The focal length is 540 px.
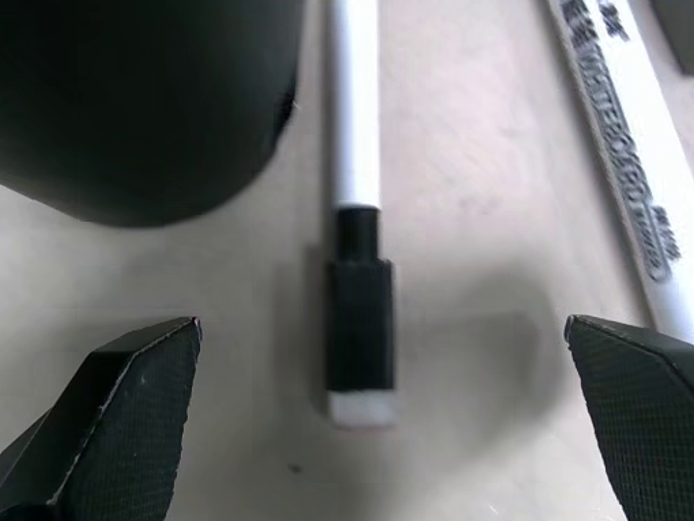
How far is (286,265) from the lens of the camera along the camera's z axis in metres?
0.11

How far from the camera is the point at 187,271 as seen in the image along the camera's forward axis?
0.346 ft

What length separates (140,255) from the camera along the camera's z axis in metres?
0.10

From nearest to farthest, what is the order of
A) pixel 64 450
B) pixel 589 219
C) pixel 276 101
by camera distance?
pixel 64 450, pixel 276 101, pixel 589 219

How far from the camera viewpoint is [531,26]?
123 millimetres

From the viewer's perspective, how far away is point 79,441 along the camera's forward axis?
59mm

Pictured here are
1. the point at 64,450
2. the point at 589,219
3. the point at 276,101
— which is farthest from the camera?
the point at 589,219

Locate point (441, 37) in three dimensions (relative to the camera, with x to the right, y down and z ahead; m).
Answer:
(0.021, -0.049, 0.121)

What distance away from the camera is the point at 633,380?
0.257 feet

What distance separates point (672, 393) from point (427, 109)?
0.07 m

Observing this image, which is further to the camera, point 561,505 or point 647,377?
point 561,505

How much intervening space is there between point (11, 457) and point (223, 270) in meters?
0.05

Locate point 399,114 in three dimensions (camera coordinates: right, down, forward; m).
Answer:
(0.011, -0.031, 0.117)

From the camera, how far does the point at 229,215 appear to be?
0.356 ft

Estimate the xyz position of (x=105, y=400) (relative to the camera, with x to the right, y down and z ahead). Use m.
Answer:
(-0.030, 0.017, 0.065)

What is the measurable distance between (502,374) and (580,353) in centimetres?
1.9

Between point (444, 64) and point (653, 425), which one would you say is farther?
point (444, 64)

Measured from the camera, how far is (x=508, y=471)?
0.11 metres

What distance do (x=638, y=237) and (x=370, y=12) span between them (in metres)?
0.07

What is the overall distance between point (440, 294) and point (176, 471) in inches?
2.36

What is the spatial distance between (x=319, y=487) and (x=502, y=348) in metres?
0.05

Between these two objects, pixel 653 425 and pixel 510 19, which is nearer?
pixel 653 425

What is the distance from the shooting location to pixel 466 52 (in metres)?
0.12
